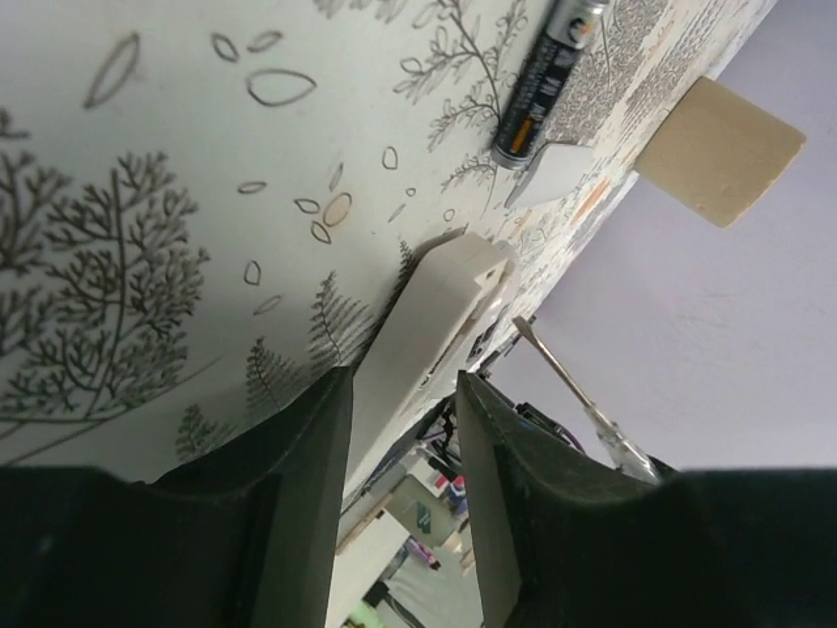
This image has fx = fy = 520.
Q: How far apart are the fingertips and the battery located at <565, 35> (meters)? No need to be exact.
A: The battery located at <565, 35> is 0.10 m away.
